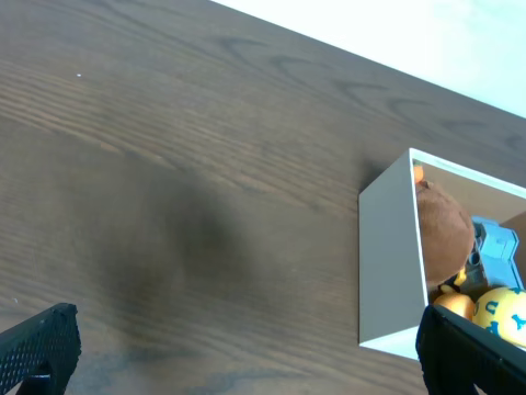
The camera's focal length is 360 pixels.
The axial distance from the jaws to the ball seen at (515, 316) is sixteen centimetres.
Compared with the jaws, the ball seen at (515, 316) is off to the right.
